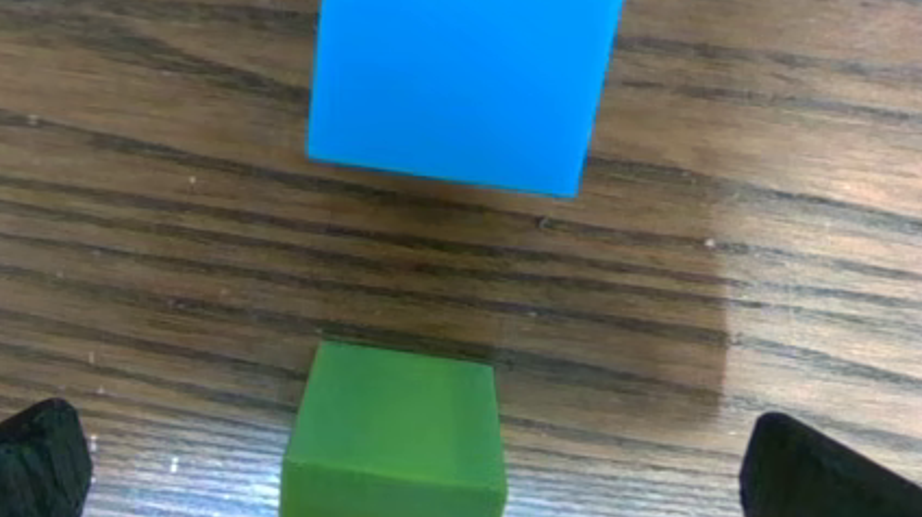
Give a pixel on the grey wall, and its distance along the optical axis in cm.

I don't see the grey wall anywhere in the frame.

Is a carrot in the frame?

No.

how much left or right till im lined up with the green cube located at x=394, y=468
Tell me briefly.

Approximately 0.2 cm left.

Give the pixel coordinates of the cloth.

I don't see any cloth in this image.

